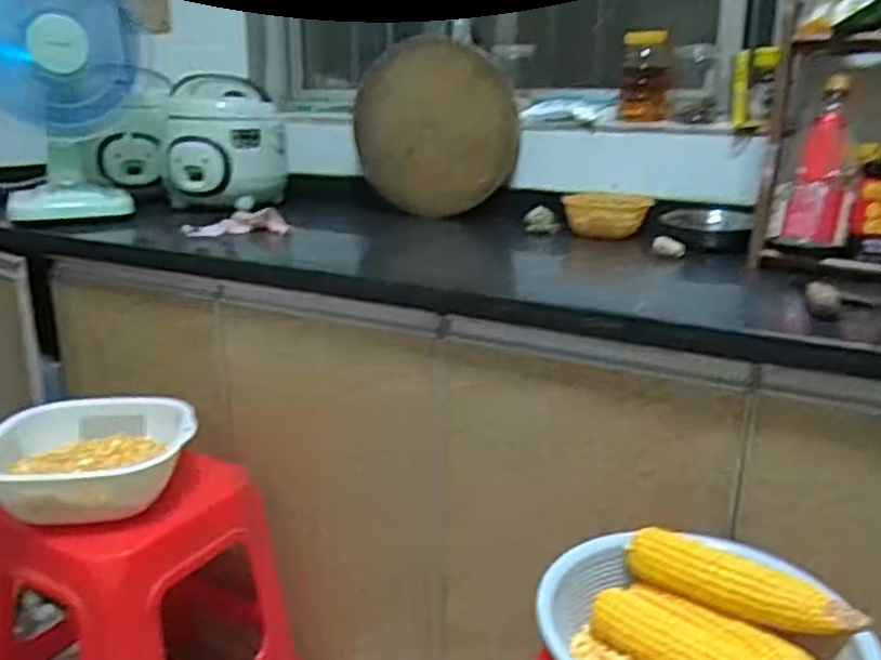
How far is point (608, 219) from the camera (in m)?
1.321
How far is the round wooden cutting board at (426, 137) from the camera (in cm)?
149.1
